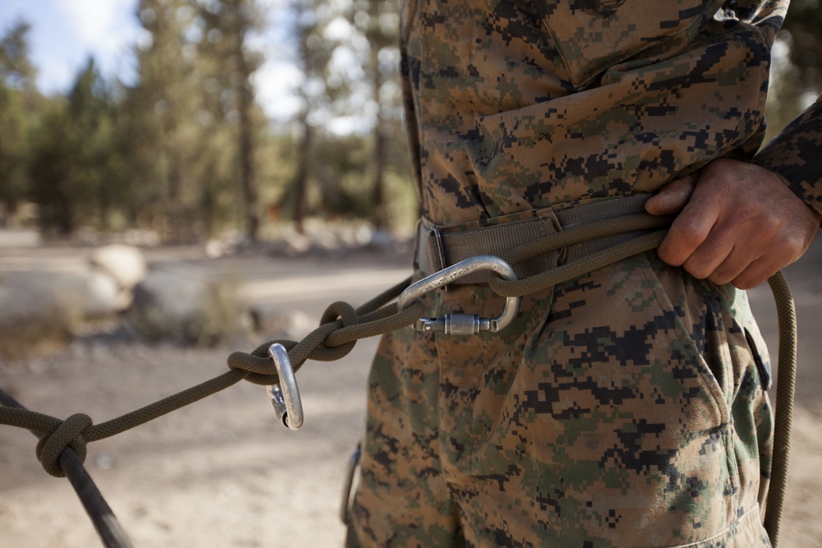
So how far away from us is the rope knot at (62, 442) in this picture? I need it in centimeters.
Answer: 60.9 cm.
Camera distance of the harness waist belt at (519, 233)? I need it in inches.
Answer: 25.8 in.
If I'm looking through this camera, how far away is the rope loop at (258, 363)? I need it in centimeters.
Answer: 64.1 cm.
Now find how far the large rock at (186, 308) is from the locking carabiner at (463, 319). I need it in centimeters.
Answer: 268.6 cm.
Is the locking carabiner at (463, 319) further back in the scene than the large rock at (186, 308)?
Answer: No.
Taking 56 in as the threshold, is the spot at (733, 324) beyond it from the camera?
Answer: No.
